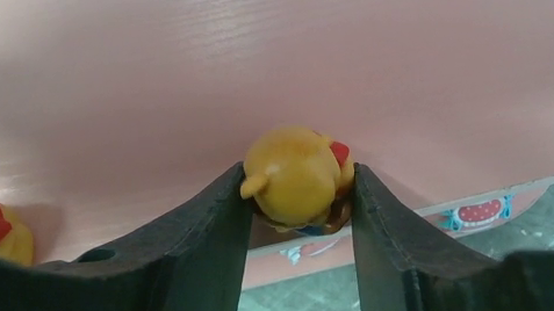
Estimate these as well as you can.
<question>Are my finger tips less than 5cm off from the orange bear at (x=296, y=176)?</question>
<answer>yes</answer>
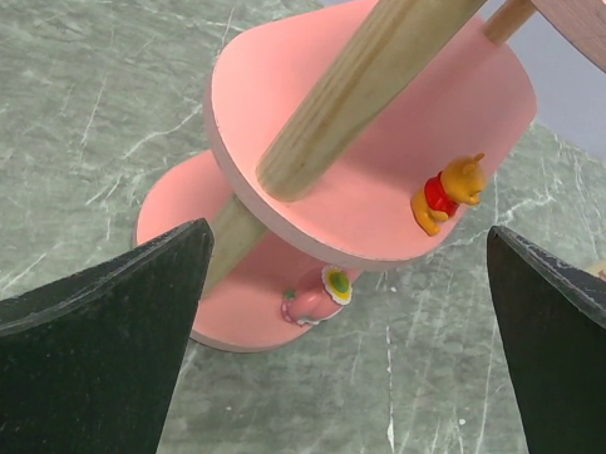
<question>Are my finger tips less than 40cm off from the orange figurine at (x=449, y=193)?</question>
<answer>yes</answer>
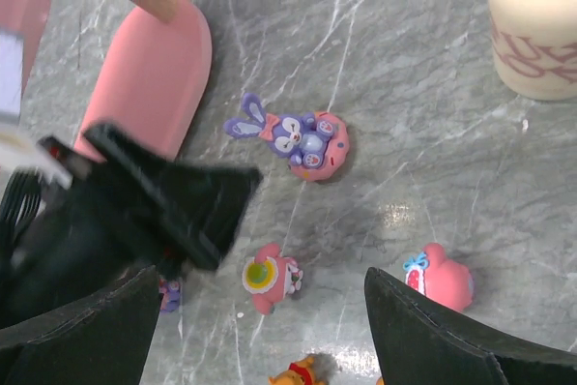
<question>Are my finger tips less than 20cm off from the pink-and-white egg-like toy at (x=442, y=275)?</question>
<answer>yes</answer>
